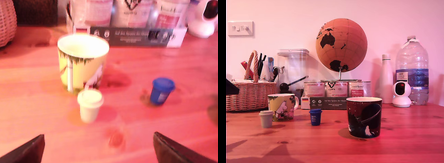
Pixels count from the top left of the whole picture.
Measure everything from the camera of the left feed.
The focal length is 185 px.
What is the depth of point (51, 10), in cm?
53.6
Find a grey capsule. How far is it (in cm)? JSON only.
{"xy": [90, 105], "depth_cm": 24.7}
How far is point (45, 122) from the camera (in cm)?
26.7
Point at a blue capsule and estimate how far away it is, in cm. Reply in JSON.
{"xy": [161, 90], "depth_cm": 29.4}
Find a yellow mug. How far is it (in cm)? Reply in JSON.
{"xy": [82, 61], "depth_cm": 27.0}
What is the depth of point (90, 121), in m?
0.273
